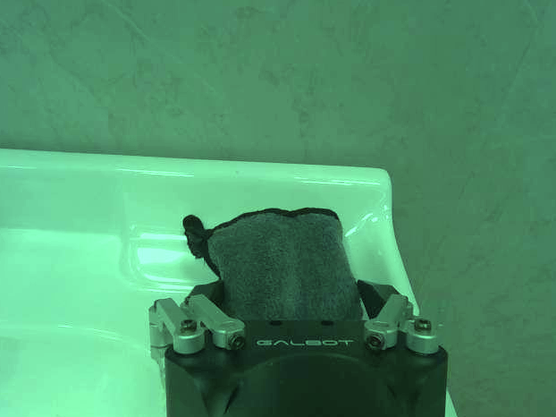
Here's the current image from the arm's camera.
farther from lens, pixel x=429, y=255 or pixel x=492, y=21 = Pixel x=429, y=255
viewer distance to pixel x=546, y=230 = 35.7 centimeters
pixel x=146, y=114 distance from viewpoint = 27.6 centimeters
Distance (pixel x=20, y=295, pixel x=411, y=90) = 33.9 centimeters
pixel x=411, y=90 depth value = 26.7 centimeters
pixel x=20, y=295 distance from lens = 26.2 centimeters
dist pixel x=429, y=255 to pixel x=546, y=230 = 11.8 centimeters
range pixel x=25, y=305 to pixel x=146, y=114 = 17.1 centimeters
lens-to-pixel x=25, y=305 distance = 25.6 centimeters
